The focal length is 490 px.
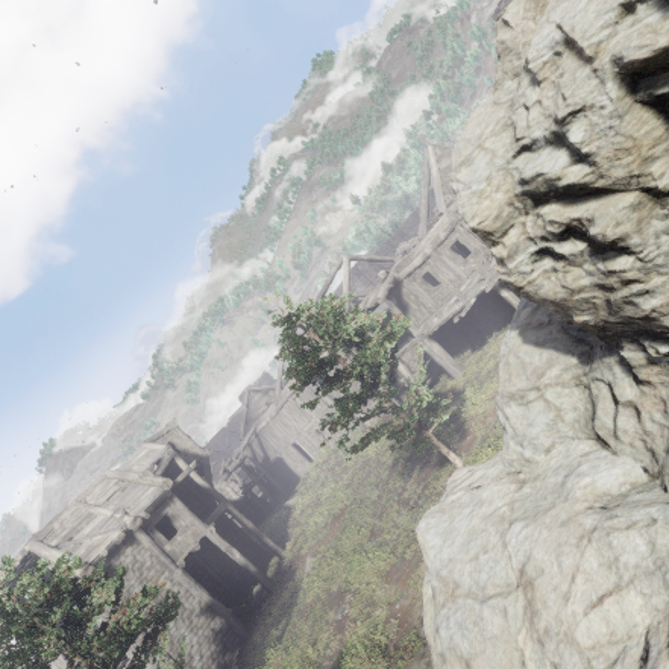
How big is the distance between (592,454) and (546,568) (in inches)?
77.8

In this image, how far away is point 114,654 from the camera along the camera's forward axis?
13.6 metres

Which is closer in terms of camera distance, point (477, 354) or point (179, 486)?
point (477, 354)

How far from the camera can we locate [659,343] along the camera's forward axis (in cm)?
620

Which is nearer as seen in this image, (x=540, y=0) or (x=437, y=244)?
(x=540, y=0)

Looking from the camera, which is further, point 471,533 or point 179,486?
point 179,486

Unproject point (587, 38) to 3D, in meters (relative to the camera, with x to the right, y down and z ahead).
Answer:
(2.68, -3.13, 5.07)

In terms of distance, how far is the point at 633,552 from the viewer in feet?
18.6

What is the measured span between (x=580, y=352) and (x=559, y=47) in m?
4.77

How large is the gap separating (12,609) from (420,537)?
11.0 m

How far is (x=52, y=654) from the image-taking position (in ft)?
44.6

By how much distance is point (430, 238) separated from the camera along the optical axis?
76.0 ft

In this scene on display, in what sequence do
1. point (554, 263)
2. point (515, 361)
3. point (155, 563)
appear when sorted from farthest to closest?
point (155, 563)
point (515, 361)
point (554, 263)

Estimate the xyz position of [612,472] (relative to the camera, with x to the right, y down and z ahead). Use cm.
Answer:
(392, 194, 699)

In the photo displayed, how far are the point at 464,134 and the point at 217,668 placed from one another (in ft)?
75.2

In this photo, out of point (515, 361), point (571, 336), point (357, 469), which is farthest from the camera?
point (357, 469)

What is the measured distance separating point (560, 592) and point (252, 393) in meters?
43.1

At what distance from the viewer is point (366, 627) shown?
13.4 metres

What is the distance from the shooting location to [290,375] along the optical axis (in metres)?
14.5

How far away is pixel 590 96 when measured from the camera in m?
5.16

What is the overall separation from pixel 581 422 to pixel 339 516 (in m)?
17.8

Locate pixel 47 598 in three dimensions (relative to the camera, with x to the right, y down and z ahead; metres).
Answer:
(-8.07, 7.40, 13.79)

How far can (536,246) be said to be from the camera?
691 cm
